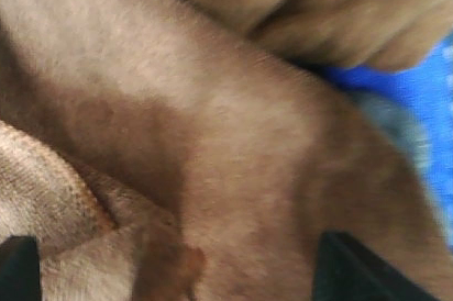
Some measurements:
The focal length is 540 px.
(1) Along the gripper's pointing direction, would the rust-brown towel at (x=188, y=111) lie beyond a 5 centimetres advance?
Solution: Yes
